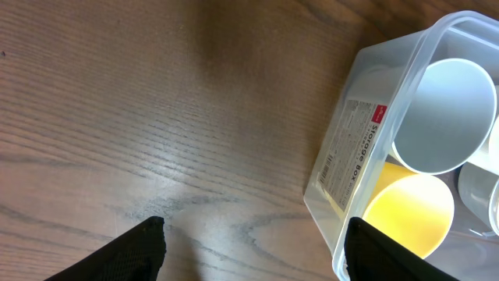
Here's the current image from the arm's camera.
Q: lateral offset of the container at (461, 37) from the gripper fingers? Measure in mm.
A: right 132
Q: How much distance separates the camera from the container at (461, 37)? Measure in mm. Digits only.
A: 156
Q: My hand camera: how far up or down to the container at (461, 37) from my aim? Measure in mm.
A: up 61
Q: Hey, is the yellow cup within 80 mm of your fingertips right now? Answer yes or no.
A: No
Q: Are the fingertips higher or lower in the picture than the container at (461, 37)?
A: Lower
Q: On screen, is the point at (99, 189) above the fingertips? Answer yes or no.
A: Yes
